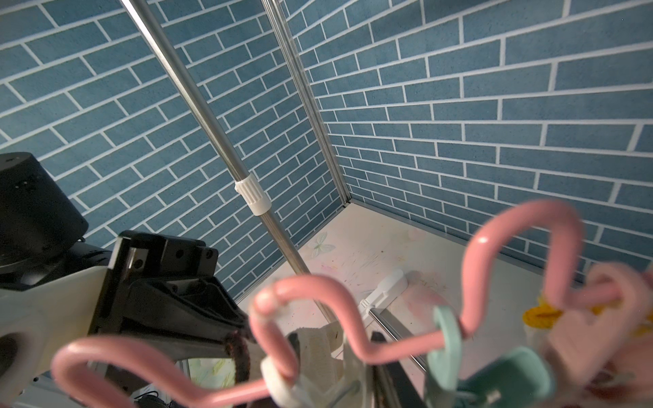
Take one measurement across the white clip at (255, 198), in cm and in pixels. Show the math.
Actual size ≈ 5.0 cm
Opposite edges: (243, 179), (264, 212)
Apparent size = √((264 - 243)² + (212 - 179)²) = 39 px
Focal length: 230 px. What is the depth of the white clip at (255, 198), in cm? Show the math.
Distance from the camera = focal length × actual size / apparent size = 230 × 5.0 / 39 = 29.5 cm
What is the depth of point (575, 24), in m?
0.275
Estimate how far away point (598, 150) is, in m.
0.323
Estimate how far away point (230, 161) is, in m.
0.281
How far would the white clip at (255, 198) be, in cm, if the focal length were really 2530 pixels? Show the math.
Distance from the camera = focal length × actual size / apparent size = 2530 × 5.0 / 39 = 324.4 cm
